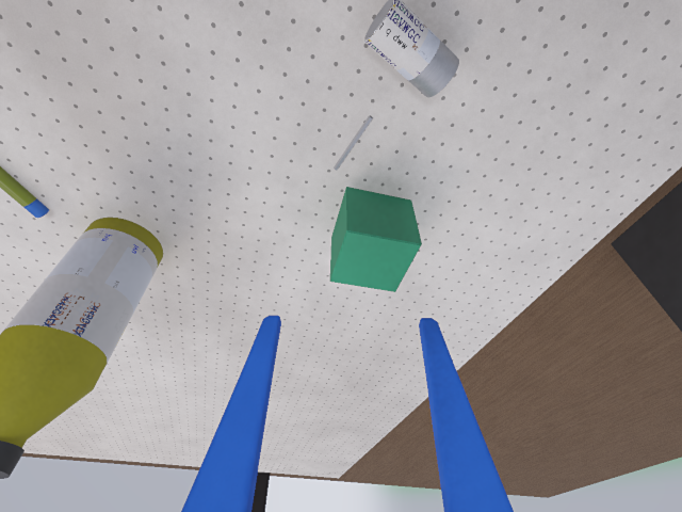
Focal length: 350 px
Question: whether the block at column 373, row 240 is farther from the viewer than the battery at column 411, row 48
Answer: Yes.

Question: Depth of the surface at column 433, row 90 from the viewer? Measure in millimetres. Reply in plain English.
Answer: The range from the camera to the surface at column 433, row 90 is 201mm.

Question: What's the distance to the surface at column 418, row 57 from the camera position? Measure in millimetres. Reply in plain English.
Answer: The camera sees the surface at column 418, row 57 at a depth of 188mm.

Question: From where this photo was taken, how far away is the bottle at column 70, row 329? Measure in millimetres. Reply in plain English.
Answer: Seen from the camera, the bottle at column 70, row 329 lies at a depth of 229mm.

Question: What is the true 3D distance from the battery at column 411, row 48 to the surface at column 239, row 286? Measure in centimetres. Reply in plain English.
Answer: The distance of the battery at column 411, row 48 from the surface at column 239, row 286 is about 27.1cm.

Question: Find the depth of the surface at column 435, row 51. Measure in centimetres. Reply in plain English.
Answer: The surface at column 435, row 51 sits 18.8cm from the camera.

